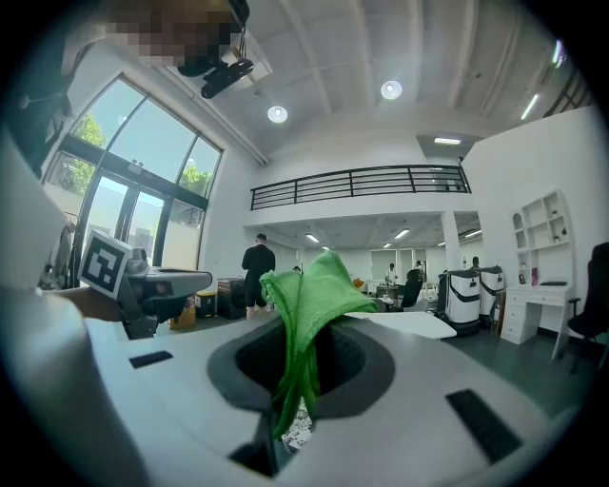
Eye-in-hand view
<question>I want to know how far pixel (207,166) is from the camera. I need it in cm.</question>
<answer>That's 308.3 cm.</answer>
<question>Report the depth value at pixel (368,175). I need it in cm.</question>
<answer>It's about 308.8 cm away.</answer>
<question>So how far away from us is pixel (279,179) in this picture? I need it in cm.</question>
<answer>Its depth is about 403.8 cm.</answer>
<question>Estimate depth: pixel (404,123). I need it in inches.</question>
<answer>The depth is 115.5 in.</answer>
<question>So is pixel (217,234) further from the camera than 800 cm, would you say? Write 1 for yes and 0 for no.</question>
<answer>0</answer>
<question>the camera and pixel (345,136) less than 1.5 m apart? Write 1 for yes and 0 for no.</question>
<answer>0</answer>
